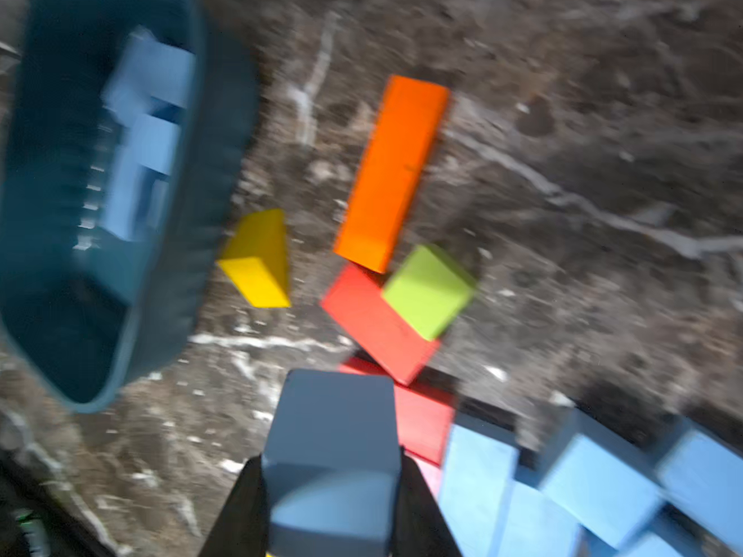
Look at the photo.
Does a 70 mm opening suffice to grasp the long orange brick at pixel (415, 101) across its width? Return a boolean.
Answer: true
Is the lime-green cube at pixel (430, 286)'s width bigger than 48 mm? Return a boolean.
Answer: false
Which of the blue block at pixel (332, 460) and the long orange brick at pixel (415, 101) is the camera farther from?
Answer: the long orange brick
